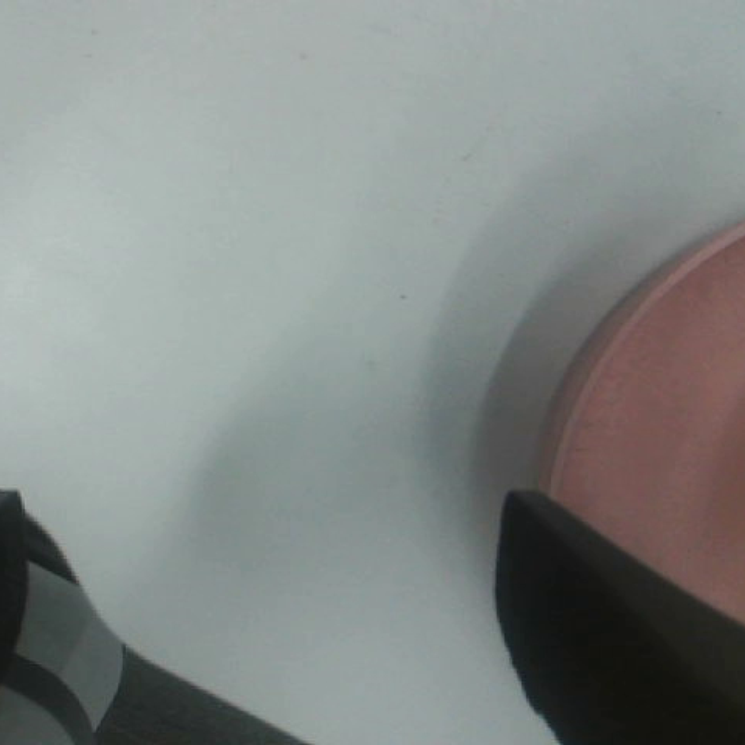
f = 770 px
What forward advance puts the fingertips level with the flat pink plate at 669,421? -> Roughly 118 mm ahead of the tips.
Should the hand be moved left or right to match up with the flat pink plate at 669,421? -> Right, that's it.
